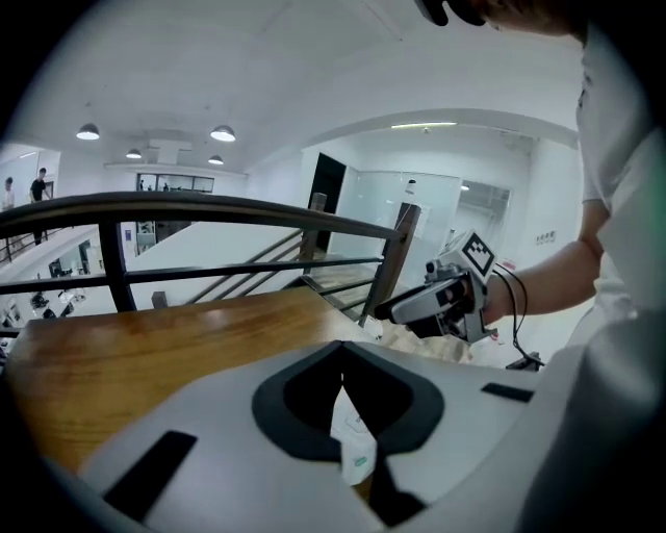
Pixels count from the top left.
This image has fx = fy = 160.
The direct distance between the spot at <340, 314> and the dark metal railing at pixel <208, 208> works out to 0.50m.
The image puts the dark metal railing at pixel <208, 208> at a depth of 0.35m.
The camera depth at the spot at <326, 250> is 4.34m.
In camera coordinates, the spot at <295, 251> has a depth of 2.35m.
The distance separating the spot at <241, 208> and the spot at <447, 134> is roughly 3.91m.
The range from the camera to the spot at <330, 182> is 3.65m.
